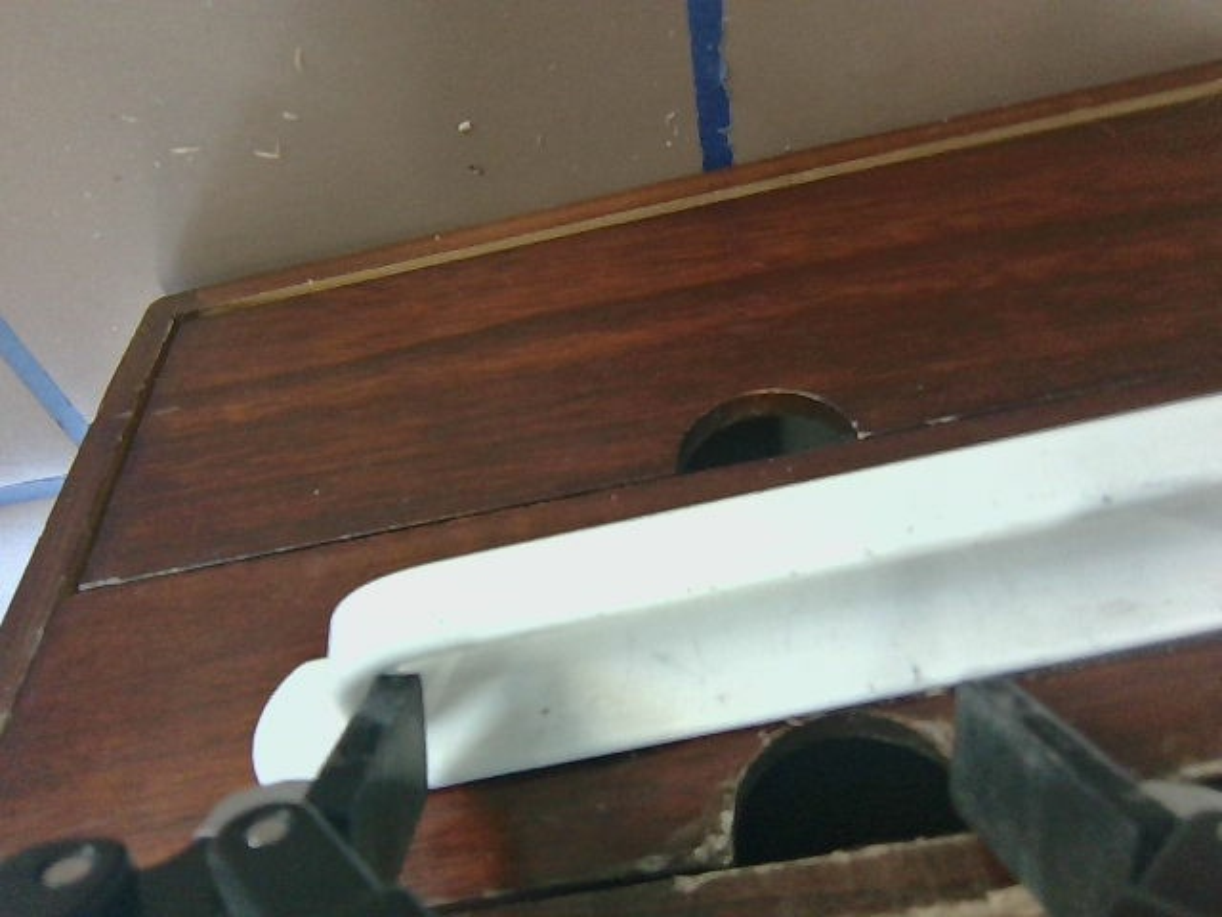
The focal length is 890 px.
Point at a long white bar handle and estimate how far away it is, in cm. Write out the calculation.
Position in the image: (766, 614)
Edge pixels: (721, 500), (767, 721)
Size in the image = √((767 − 721)² + (721 − 500)²) = 226 px
Actual size ≈ 3.8 cm
Distance = focal length × actual size ÷ size in the image = 890 × 3.8 ÷ 226 = 15.0 cm
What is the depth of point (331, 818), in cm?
10.8
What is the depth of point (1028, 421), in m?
0.182
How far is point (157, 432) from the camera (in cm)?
23.6
